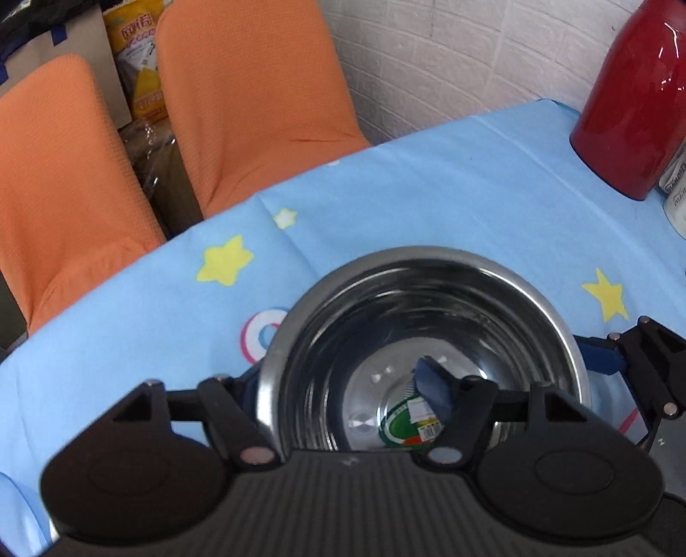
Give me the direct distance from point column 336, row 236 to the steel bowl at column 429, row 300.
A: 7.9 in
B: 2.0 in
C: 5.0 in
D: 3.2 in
D
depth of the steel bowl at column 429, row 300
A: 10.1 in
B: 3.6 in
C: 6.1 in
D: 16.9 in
C
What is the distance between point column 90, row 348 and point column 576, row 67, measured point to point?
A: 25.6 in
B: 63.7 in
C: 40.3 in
A
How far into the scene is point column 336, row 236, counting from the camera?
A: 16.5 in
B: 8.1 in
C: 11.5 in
B
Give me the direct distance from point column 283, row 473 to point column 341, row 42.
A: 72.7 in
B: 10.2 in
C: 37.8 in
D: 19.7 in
C
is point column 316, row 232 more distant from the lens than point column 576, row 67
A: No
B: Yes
A
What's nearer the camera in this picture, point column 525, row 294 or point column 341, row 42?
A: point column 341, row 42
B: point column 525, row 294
B
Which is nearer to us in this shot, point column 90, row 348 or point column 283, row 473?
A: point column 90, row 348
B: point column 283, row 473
B
